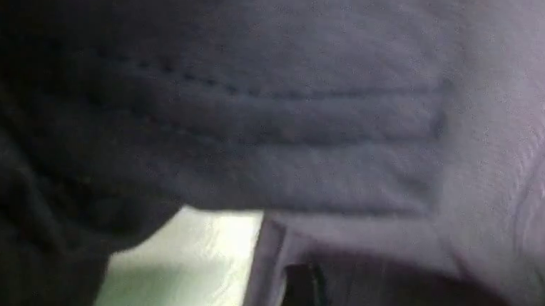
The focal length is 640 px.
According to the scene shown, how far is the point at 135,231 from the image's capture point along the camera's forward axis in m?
0.12

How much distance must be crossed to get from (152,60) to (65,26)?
1.7 centimetres

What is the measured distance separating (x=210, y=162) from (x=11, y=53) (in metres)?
0.04

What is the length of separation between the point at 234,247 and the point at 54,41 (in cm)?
5.0

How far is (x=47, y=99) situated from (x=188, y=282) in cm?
4.3

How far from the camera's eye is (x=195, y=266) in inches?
4.76

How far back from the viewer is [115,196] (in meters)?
0.12

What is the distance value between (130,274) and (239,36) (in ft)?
0.16

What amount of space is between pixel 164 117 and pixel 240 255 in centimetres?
3.0

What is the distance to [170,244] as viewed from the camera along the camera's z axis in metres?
0.12

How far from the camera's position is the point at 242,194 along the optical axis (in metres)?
0.12

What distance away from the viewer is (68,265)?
114 millimetres

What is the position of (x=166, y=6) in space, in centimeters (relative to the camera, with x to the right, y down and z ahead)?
(-2.0, -2.7, 12.0)

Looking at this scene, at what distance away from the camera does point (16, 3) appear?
0.368 feet

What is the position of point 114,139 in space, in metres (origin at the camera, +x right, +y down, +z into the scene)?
(-0.029, -0.002, 0.116)

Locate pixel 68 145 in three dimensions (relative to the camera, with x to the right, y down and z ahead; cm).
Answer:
(-3.7, -0.1, 11.4)

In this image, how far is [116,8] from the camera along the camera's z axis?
0.12m

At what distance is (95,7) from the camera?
0.379 ft
